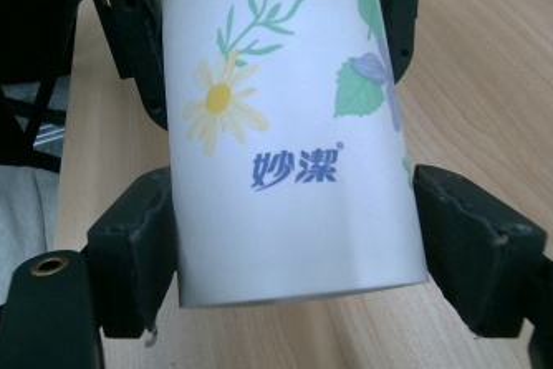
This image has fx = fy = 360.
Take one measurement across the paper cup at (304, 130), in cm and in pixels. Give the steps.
Physical span ≈ 5.0 cm
Endpoints: (171, 140), (399, 124)
Span in the image = √((399 - 171)² + (140 - 124)²) = 229 px
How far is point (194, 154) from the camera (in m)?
0.076
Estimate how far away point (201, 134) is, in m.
0.075
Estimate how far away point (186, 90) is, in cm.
7.8
